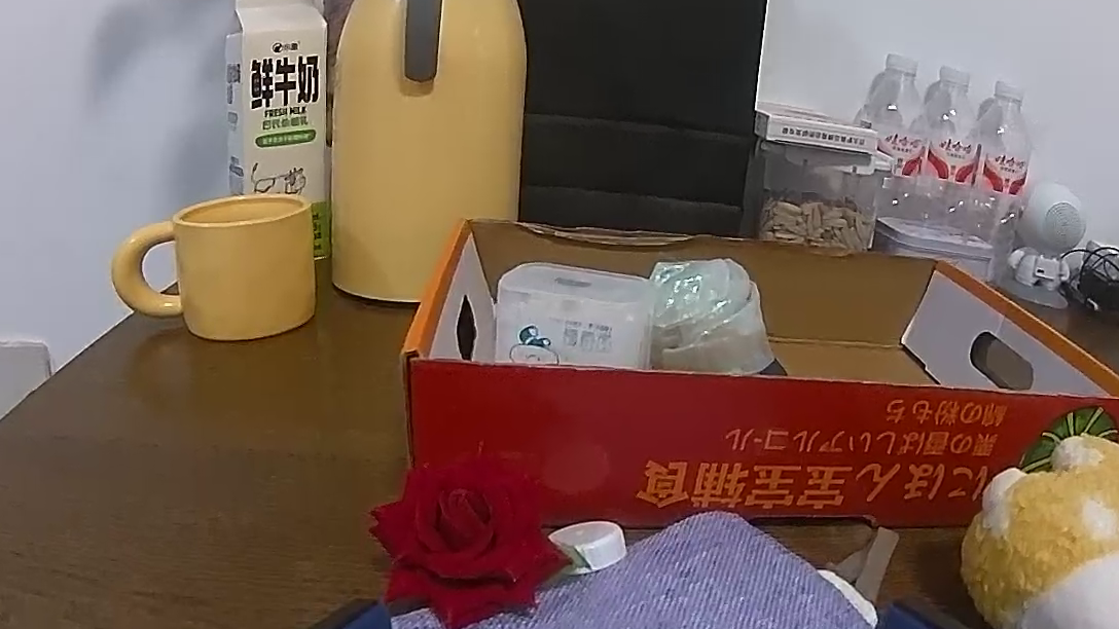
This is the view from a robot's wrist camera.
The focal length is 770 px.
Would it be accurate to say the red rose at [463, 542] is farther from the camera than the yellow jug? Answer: no
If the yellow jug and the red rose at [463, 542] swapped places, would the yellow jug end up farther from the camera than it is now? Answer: no
